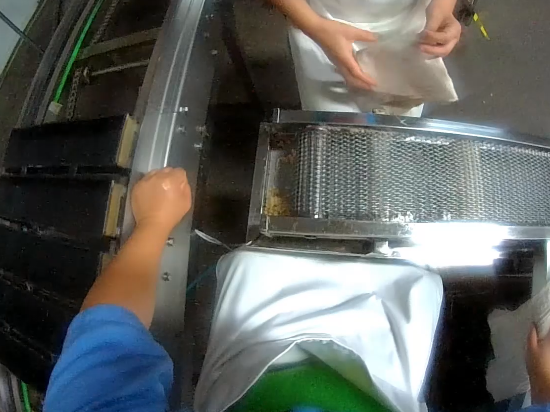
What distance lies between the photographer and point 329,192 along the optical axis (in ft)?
1.574

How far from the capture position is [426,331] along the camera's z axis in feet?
1.624

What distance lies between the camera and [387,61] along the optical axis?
49.7 cm

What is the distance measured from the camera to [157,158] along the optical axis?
1.535ft

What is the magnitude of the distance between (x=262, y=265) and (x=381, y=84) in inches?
17.33

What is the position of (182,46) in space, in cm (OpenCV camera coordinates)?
(-17.6, -30.6, 50.7)

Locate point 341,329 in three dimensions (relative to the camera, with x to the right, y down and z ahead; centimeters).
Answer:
(12.2, 22.3, 50.8)

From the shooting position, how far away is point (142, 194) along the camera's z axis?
39.4cm

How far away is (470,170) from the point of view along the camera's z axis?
44.5 centimetres

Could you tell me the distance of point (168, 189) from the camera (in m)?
0.410

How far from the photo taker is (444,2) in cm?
39.9

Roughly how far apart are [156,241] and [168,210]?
1.99 inches

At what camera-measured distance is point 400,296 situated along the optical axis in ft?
1.783

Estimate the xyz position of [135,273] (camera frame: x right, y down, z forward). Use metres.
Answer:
(-0.169, 0.084, 0.338)
